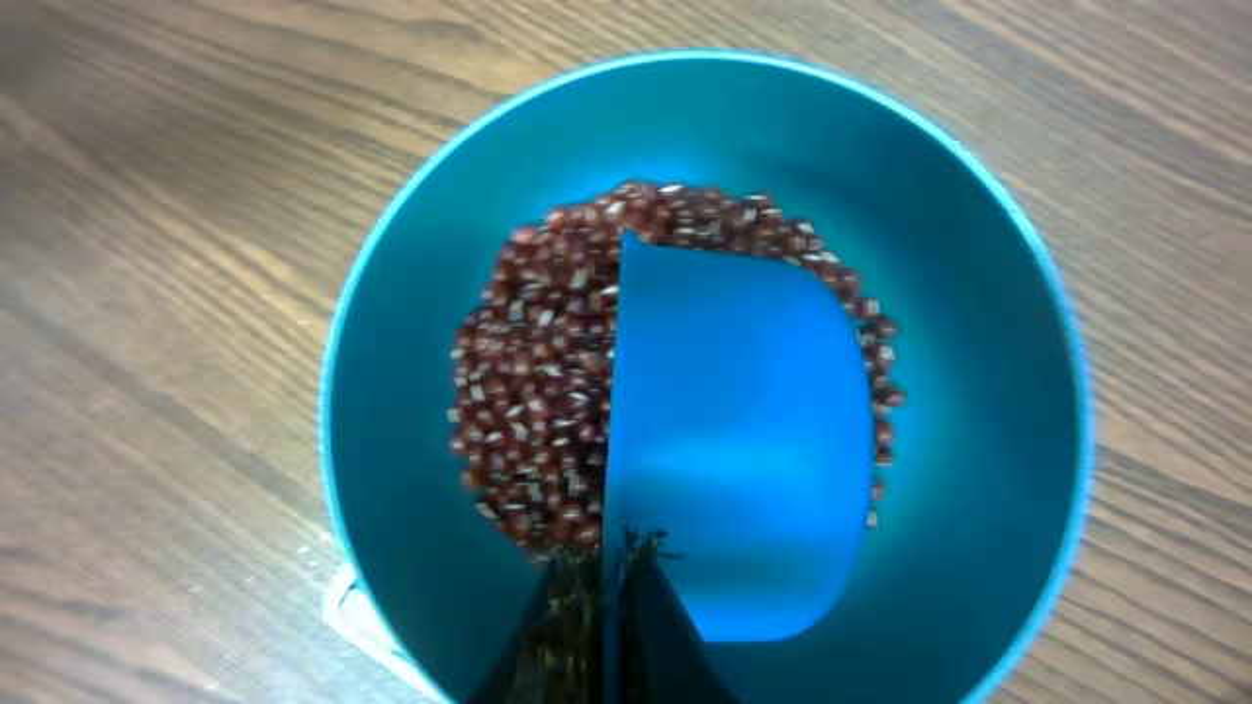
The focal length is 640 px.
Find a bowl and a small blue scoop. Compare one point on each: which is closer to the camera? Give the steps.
Bowl: at (740, 120), depth ≈ 15.2 cm
Small blue scoop: at (740, 427), depth ≈ 10.2 cm
Depths: 10.2 < 15.2
Closer: small blue scoop
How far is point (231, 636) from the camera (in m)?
0.261
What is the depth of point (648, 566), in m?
0.084
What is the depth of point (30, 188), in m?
0.259
